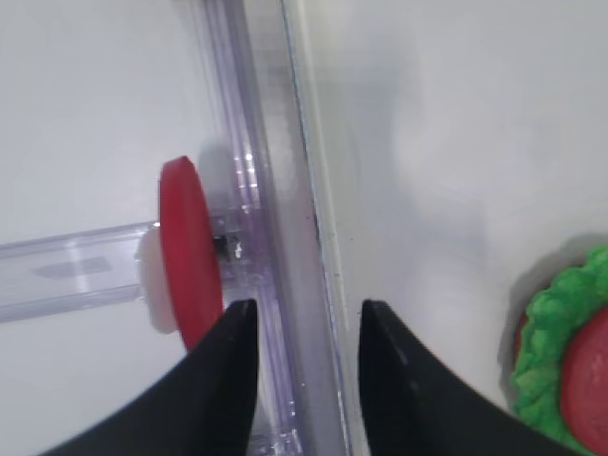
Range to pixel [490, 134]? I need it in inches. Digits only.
9.2
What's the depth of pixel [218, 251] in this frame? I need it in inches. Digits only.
9.0
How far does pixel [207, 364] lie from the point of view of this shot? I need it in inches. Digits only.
3.4
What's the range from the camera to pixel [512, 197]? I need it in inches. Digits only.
9.4
